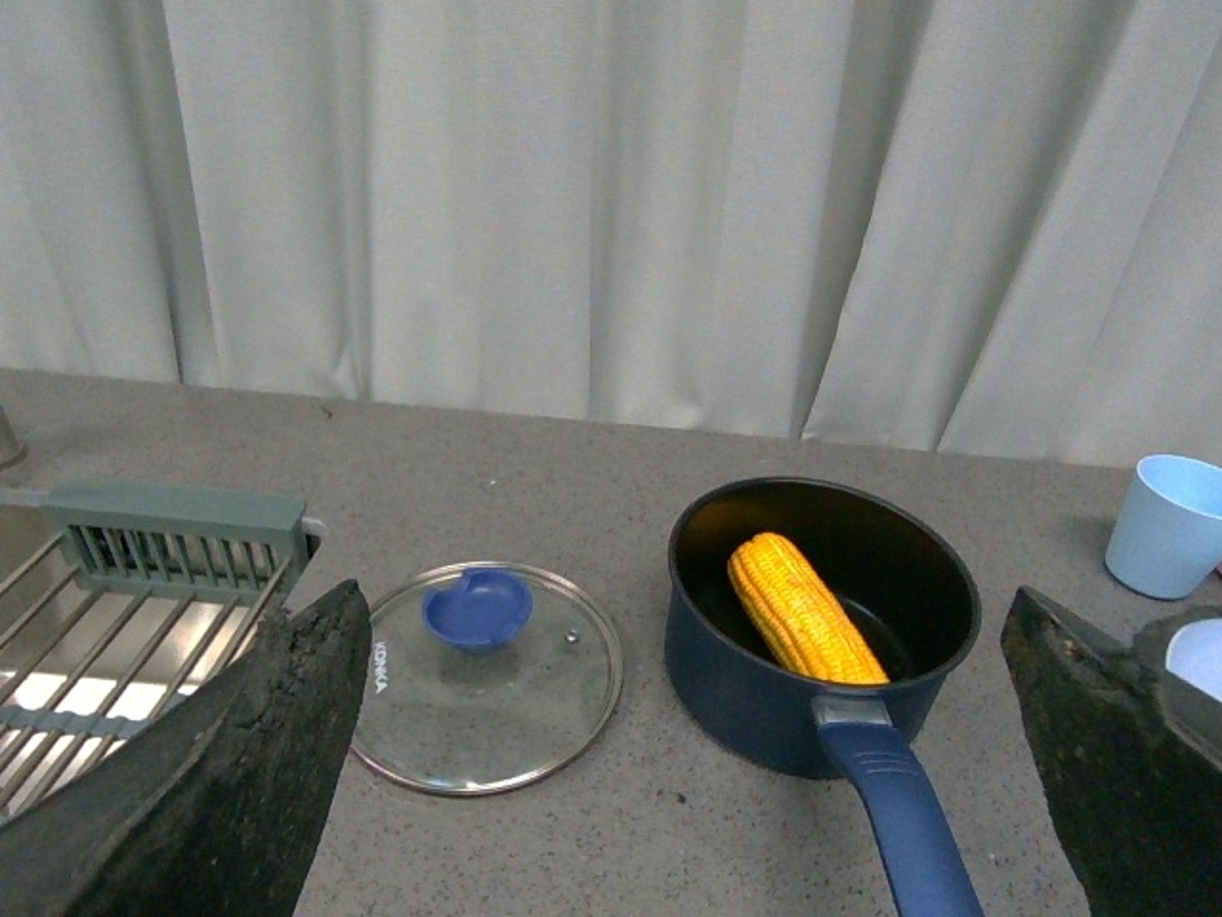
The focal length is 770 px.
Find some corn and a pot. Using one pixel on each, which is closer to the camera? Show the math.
Corn: at (812, 639), depth ~ 40.9 cm
Pot: at (898, 577), depth ~ 47.6 cm
Comparison: 40.9 < 47.6
Closer to the camera: corn
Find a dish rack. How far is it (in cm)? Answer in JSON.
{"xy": [146, 591], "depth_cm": 58.5}
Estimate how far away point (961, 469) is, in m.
0.69
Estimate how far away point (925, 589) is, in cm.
45.6
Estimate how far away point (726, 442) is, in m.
0.70
